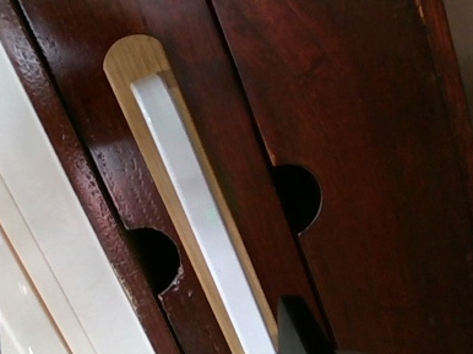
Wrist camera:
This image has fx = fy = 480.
**how much to nudge the hand left or right for the white bar handle
Reply in plain English.**
Just about 27 millimetres right.

**Quick one: depth of the white bar handle? Reply in plain English.**
Depth: 210 millimetres.

